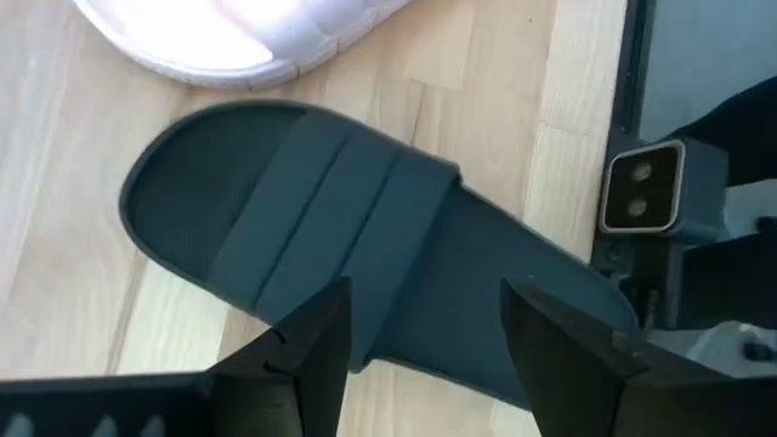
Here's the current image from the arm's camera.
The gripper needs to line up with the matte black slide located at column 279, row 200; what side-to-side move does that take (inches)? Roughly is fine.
Left 2 in
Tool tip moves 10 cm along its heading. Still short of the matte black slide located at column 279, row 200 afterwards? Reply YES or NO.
NO
